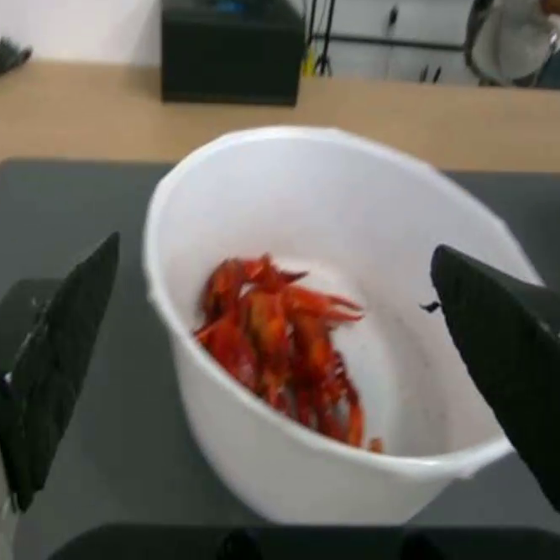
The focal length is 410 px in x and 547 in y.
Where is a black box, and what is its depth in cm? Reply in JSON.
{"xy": [232, 49], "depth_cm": 56.5}
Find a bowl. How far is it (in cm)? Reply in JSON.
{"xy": [344, 208], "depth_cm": 34.4}
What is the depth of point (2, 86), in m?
0.567
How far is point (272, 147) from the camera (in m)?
0.335
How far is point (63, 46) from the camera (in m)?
0.650
